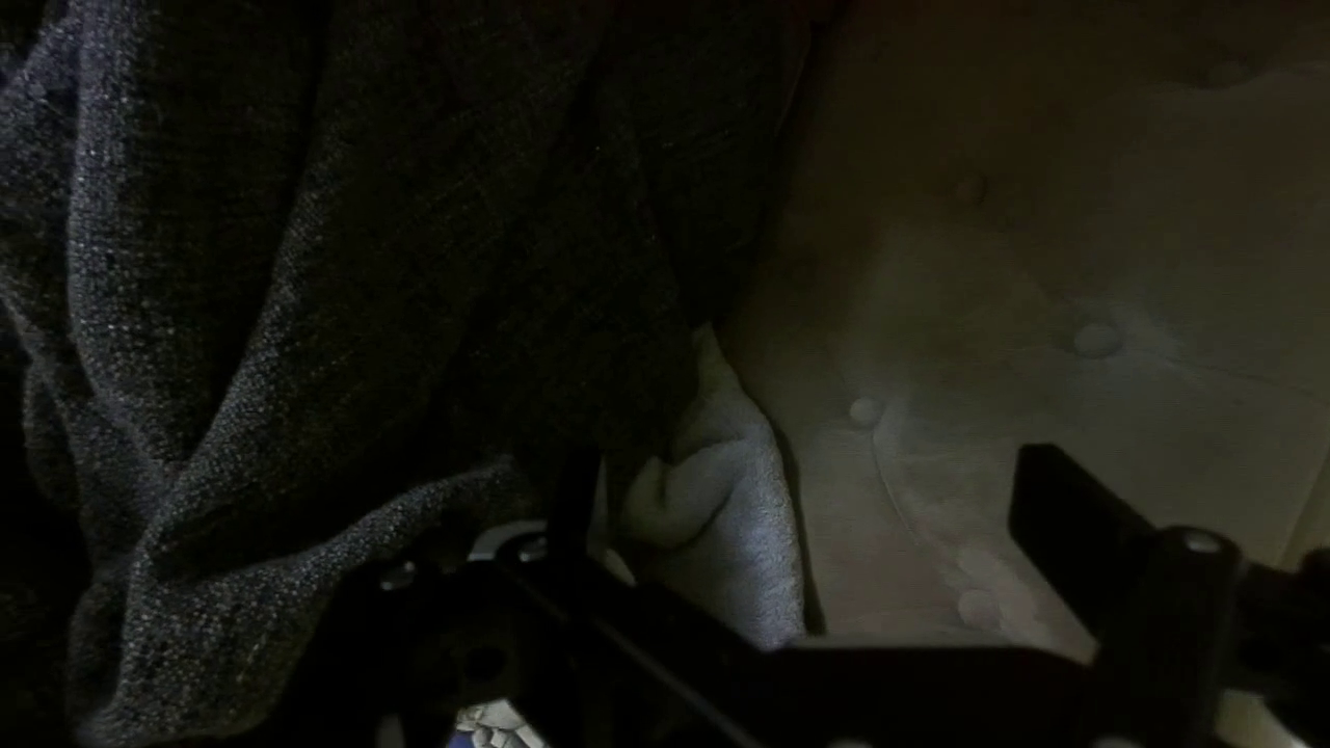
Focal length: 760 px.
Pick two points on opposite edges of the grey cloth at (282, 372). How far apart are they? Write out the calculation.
Actual size ≈ 34.5 cm
Opposite edges: (26, 372), (693, 372)
Size in the image = 693 − 26 = 667 px
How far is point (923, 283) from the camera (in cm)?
47.6
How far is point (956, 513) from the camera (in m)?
0.43
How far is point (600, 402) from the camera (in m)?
0.47
